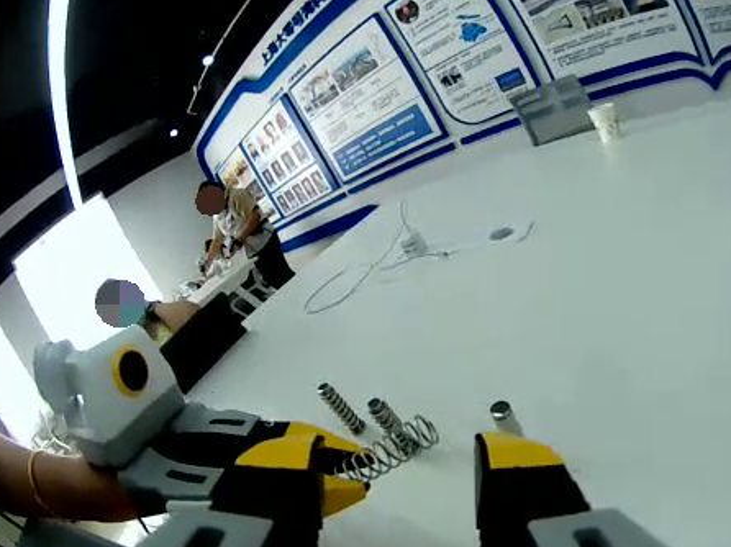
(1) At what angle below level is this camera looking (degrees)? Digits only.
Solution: 17
